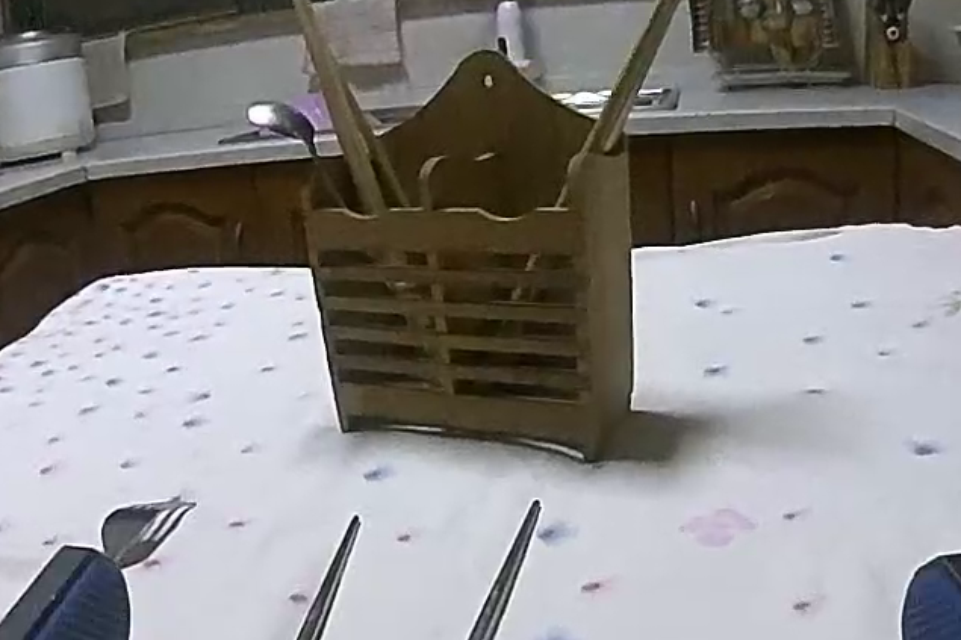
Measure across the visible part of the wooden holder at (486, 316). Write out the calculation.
Physical size ≈ 18.7 cm
Edge pixels: (466, 61), (472, 435)
Size in pixels = sqrt((472 - 466)^2 + (435 - 61)^2) = 374 px
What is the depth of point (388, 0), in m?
1.955
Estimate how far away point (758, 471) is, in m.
0.387
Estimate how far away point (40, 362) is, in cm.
60.8
